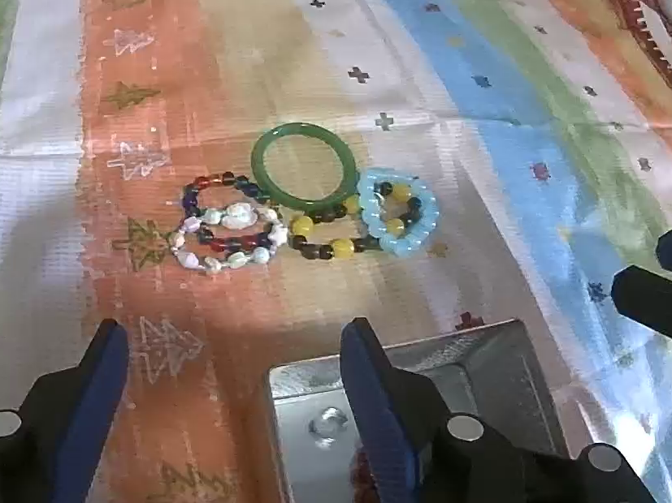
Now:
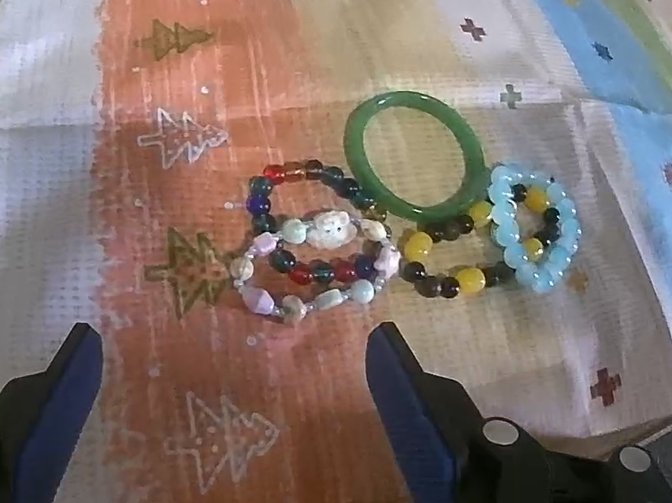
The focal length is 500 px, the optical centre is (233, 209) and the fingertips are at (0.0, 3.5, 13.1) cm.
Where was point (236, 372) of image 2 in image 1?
[173, 305]
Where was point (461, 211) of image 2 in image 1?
[337, 202]
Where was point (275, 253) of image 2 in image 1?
[199, 230]
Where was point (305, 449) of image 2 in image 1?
[222, 357]
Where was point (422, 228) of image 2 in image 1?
[307, 214]
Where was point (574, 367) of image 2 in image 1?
[437, 310]
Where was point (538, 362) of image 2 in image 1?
[405, 306]
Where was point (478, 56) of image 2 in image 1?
[360, 94]
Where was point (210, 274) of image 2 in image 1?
[156, 246]
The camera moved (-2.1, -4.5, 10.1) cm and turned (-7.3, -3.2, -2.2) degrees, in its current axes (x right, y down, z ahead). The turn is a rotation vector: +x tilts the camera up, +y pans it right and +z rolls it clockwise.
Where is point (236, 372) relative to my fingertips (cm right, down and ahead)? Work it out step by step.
Same point in image 1: (173, 305)
Lens distortion: small
With the camera's turn undone = (173, 305) rotated by (7.3, 3.2, 2.2) degrees = (200, 238)
Disparity in y = 238 - 372 = -134 px
Pixels from centre = 238 - 209 = 29 px
Depth = (focal length * move down - pixels from centre * move ahead) / disparity = (500 * (-4.5) - 29 * 10.1) / (-134) = (-2250 - 292.9) / (-134) = -2542.9 / (-134) = 19.0 cm
Right of the camera: about 0.1 cm
Down from the camera: about 6.5 cm
From the fingertips = (right, down, depth) - fingertips = (0.1, 6.5, 19.0) - (0.0, 3.5, 13.1) = (0.1, 3.0, 5.9) cm
Would closing now pinch that exact spot? no
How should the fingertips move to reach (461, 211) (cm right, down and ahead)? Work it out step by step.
Same point in image 1: (337, 202)
Lens distortion: too large to triangulate
Estimated depth: about 22.5 cm
Right of the camera: about 11.1 cm
Down from the camera: about 0.1 cm
From the fingertips = (right, down, depth) - fingertips = (11.1, 0.1, 22.5) - (0.0, 3.5, 13.1) = (11.1, -3.4, 9.4) cm
Would closing now pinch that exact spot? no
